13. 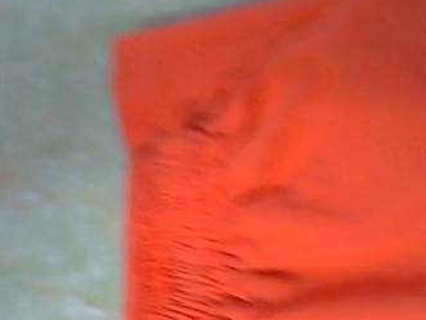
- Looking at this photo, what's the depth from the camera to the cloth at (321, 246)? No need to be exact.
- Approximately 25 cm.
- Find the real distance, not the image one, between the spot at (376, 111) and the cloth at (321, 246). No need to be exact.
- Approximately 7 cm.
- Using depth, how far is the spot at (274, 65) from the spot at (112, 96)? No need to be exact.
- Approximately 16 cm.
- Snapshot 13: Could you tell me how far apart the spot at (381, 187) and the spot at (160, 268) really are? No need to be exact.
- Approximately 14 cm.
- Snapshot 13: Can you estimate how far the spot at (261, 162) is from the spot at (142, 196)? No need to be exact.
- Approximately 10 cm.
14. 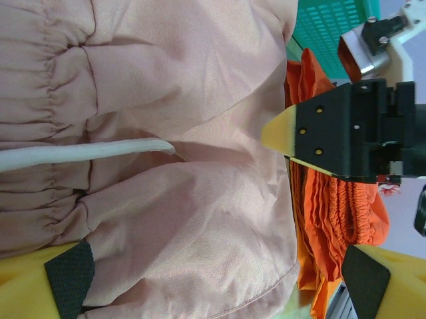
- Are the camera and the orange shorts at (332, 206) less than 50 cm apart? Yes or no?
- Yes.
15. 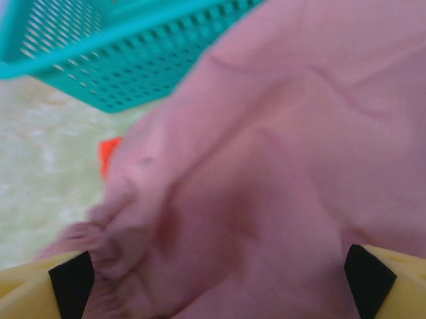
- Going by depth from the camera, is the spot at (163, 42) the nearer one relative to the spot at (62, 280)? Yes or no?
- No.
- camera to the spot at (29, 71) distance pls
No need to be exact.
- Approximately 19 cm.
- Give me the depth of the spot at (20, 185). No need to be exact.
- Approximately 28 cm.
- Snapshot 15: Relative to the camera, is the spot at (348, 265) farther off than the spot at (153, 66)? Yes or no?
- No.
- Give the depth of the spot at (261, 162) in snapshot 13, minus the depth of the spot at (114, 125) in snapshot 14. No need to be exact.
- 12 cm.
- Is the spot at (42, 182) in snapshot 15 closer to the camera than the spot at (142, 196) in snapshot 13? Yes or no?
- Yes.
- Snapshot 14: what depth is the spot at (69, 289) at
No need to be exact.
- Approximately 8 cm.
